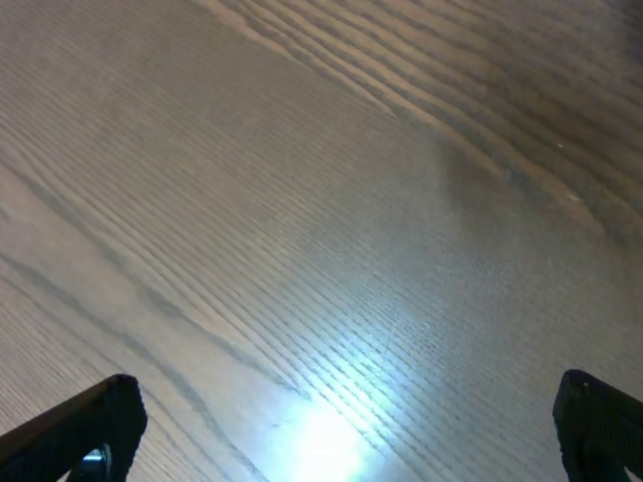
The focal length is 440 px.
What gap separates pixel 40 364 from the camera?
14.11 inches

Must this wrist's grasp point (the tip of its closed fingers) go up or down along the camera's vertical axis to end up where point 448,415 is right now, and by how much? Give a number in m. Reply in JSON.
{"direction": "down", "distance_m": 0.070}

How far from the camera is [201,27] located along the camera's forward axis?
315 mm

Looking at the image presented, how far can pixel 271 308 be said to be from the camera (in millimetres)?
294

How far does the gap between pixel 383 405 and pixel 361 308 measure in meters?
0.061

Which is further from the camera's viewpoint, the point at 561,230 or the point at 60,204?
the point at 60,204

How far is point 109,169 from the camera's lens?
33.9cm

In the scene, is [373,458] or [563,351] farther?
[373,458]

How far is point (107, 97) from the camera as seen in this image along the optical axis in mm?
341

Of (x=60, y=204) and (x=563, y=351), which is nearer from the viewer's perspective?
(x=563, y=351)

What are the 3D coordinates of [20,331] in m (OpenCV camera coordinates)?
(-0.248, 0.075, 0.366)

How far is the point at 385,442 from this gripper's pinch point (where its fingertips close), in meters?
0.198

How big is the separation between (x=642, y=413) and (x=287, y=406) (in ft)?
0.806

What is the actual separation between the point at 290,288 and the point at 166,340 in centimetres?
10.5

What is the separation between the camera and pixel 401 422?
26.4 cm

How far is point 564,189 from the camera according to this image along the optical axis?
23.7cm

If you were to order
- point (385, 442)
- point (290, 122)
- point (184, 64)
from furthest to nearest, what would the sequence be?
point (184, 64) > point (290, 122) > point (385, 442)

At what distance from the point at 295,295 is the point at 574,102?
201 millimetres

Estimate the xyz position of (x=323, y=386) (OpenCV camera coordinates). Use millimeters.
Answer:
(2, 94, 281)

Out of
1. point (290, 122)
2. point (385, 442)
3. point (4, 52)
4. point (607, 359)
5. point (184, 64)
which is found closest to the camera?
point (607, 359)

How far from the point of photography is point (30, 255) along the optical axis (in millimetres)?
364

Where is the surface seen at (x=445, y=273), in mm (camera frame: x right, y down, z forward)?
(74, 20, 257)

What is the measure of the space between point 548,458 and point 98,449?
0.802 ft

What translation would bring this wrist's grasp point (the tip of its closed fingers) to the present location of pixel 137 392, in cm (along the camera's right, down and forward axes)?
(-4.4, 0.0, 0.3)

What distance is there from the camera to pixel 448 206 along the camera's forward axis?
0.257 meters

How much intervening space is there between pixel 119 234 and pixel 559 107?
1.018 ft

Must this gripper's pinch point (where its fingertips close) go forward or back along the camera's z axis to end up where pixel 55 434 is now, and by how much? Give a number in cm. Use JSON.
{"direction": "back", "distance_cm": 2.5}
